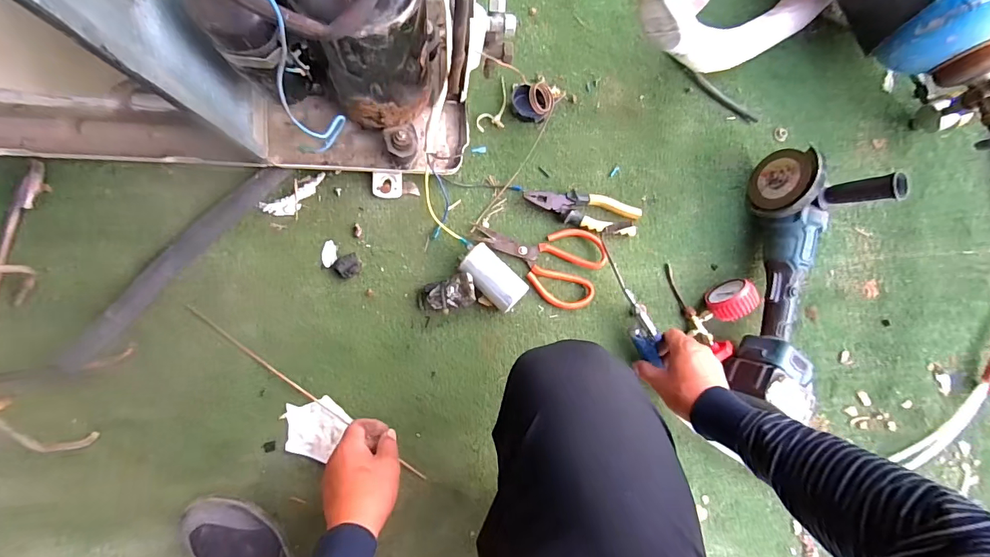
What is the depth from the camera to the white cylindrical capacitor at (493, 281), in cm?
60.2
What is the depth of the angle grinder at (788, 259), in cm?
61.0
